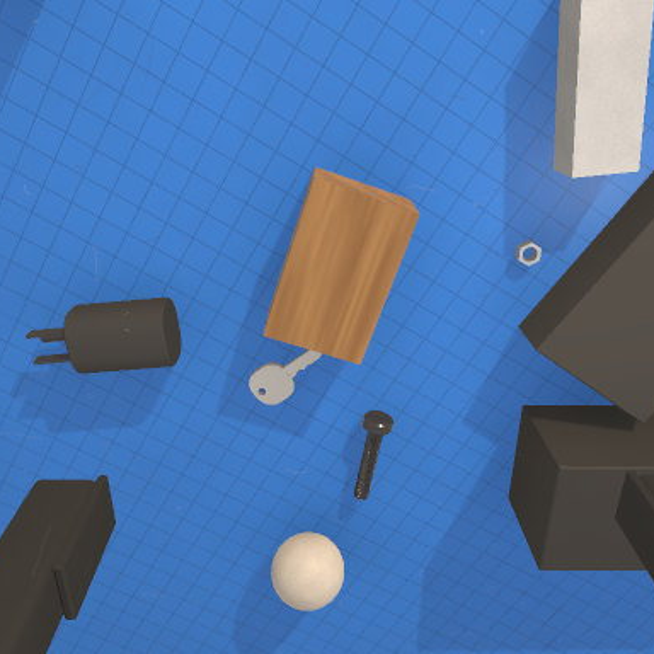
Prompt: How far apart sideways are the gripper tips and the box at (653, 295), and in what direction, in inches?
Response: 5.2 in to the right, more or less.

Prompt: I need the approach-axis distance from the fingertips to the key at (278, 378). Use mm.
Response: Approximately 165 mm.

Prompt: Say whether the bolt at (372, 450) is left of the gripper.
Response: no

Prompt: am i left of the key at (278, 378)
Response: no

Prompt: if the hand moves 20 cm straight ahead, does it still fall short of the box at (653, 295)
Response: no

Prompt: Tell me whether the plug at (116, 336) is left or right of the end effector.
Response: I'd say left.

